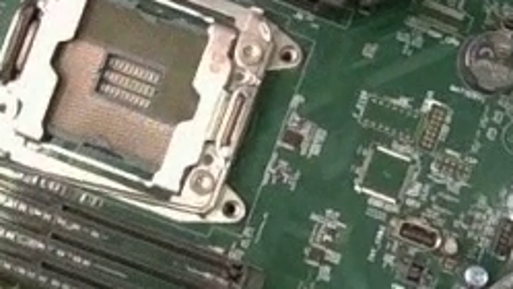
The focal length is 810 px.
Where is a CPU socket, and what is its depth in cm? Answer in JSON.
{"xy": [122, 93], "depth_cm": 27.5}
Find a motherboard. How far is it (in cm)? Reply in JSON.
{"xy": [58, 223], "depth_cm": 27.6}
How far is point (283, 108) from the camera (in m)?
0.28
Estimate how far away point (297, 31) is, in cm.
27.9
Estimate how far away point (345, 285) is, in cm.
28.2
